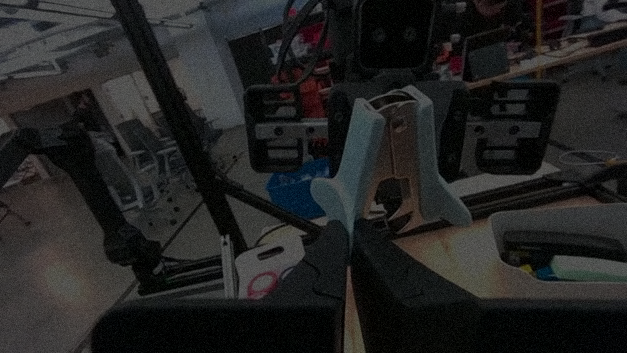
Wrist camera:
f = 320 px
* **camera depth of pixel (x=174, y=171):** 154.8 inches
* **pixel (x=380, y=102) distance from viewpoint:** 4.2 inches
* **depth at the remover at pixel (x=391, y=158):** 4.5 inches
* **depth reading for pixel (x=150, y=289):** 29.6 inches
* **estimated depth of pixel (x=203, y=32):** 180.6 inches
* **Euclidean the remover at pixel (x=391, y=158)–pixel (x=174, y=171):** 165.9 inches
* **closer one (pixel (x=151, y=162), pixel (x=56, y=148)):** pixel (x=56, y=148)
